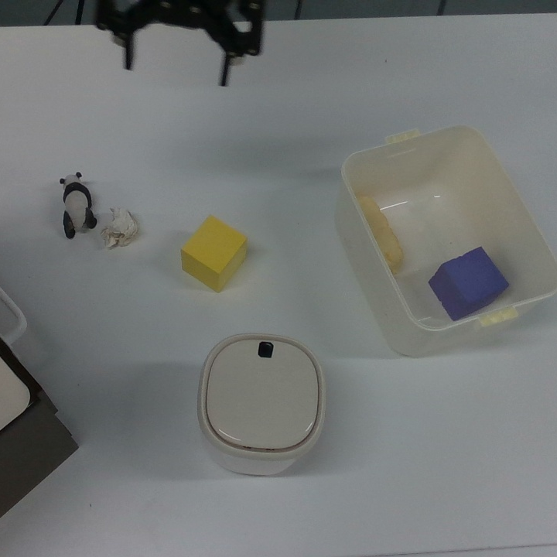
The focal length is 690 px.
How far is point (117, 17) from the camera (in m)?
0.618
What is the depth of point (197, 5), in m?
0.577
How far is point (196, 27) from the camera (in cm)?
60.6
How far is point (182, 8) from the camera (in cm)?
59.0
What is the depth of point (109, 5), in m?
0.596
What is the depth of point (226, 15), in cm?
61.8
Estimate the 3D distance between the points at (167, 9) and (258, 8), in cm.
7.7
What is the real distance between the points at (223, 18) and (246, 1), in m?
0.034
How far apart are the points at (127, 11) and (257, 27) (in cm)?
12.2
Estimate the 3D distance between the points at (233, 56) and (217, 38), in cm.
2.6
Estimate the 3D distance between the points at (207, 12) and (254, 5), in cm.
4.1
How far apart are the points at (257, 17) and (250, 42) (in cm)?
2.8
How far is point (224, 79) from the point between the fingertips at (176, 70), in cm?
4.9
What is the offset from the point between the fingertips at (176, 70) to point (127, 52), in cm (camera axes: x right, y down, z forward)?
-4.4, -0.9, -2.6
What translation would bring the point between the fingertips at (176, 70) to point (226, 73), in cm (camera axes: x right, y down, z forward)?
4.8, 0.8, -1.9
